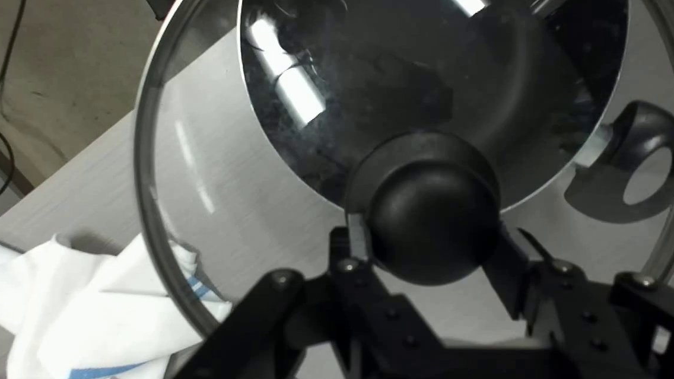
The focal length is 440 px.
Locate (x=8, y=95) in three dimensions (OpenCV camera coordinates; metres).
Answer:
(-0.976, -0.280, 1.317)

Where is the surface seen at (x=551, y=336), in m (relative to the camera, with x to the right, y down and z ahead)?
(0.051, 0.035, 0.102)

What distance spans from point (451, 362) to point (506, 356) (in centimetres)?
1.9

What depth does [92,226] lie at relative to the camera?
1.361ft

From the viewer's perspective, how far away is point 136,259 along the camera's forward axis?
0.388 meters

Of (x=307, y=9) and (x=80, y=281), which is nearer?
(x=307, y=9)

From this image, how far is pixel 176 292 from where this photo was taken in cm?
21.0

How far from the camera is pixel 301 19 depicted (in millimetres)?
183

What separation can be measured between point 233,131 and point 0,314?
268 millimetres

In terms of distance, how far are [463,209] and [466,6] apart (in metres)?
0.087

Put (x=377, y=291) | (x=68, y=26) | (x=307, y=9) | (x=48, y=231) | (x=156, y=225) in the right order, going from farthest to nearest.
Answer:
(x=68, y=26), (x=48, y=231), (x=156, y=225), (x=307, y=9), (x=377, y=291)

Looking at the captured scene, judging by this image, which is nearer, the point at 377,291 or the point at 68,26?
the point at 377,291

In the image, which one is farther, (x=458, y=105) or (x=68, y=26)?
(x=68, y=26)

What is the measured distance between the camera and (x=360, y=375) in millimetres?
105

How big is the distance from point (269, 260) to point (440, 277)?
0.289m

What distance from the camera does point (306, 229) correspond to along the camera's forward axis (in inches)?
16.19

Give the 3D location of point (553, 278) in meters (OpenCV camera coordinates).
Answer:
(0.060, 0.025, 0.120)

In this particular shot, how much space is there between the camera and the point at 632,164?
11.28 inches

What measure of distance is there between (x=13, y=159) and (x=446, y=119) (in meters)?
1.565

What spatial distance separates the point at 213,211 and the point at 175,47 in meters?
0.241

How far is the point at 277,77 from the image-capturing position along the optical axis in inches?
7.53

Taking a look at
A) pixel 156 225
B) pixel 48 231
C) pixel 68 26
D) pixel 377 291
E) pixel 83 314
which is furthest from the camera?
pixel 68 26

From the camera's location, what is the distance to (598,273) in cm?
41.4
